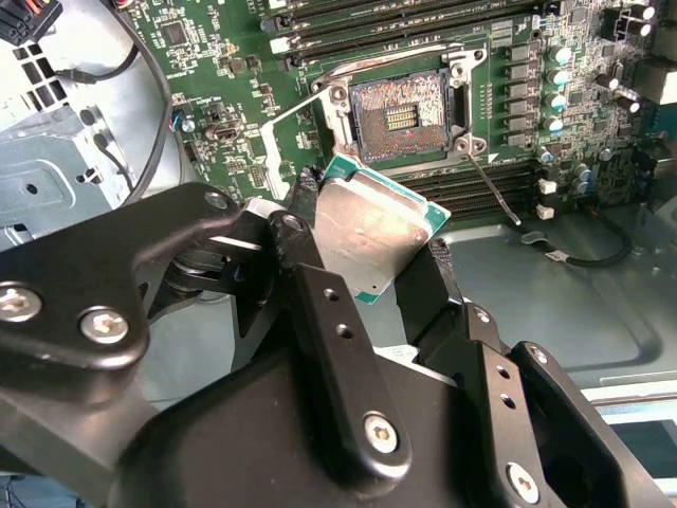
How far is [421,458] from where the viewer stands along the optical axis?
0.070 metres

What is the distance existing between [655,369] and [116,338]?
0.228 metres

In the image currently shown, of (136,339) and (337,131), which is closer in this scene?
(136,339)

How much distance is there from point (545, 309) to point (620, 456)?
167 mm

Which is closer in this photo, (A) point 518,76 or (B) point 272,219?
(B) point 272,219

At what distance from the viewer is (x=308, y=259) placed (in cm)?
10.3

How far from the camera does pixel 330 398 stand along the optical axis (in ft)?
0.216

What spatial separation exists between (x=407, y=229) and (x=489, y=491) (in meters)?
0.092

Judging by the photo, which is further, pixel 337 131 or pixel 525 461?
pixel 337 131

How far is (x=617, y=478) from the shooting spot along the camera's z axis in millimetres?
82

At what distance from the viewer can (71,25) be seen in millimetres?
246

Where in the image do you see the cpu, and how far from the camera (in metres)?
[382,218], 0.143 metres

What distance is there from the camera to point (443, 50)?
23.6cm

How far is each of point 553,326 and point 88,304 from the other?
0.761 ft

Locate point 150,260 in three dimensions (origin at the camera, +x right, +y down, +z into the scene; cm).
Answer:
(-3.7, 0.2, 8.2)

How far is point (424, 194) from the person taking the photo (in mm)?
291

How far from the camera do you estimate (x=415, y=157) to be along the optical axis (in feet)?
0.905

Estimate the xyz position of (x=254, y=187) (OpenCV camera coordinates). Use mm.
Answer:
(-58, -45, 293)
